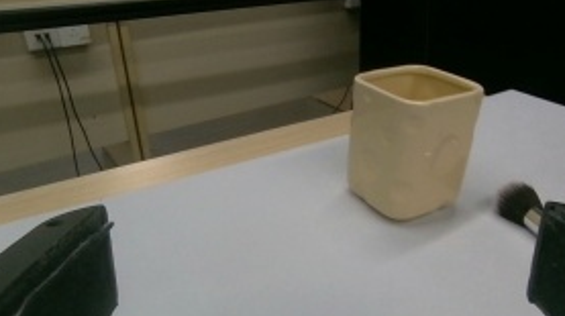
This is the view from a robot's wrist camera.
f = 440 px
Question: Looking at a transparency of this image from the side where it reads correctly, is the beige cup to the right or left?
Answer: Right

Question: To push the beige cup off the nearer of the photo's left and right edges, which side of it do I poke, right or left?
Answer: Left

